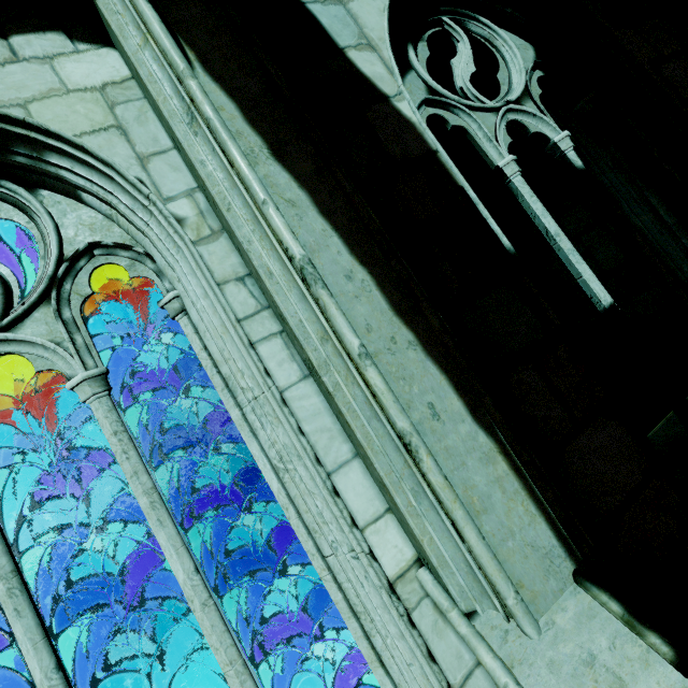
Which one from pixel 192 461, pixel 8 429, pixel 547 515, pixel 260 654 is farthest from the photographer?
pixel 192 461

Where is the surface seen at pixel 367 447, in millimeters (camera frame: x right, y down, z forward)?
(133, 597, 1980)

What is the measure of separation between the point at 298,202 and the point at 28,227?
2131mm

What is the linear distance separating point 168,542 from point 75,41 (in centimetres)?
366

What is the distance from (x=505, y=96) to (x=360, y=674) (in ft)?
40.9

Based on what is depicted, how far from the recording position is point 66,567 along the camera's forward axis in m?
2.68

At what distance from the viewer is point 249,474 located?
9641 millimetres

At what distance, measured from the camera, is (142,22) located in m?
2.29

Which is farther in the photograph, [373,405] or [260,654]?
[260,654]

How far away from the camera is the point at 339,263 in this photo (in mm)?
2043

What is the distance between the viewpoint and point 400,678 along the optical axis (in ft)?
7.22

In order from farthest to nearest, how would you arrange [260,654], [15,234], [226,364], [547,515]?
[260,654]
[15,234]
[226,364]
[547,515]

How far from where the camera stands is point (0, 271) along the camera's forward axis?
245 centimetres

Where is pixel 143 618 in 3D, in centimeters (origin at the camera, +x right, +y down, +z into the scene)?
(-244, 335, 419)

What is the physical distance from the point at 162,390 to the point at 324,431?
275 inches

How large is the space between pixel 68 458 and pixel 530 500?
5340 mm

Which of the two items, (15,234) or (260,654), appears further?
(260,654)

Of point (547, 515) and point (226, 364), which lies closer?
point (547, 515)

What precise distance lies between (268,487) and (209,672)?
393 cm

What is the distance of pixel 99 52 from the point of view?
2600mm

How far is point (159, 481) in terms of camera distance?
20.6 ft

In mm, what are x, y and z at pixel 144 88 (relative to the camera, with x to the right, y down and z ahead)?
(-1412, -1808, 2436)

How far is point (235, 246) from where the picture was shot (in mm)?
2363
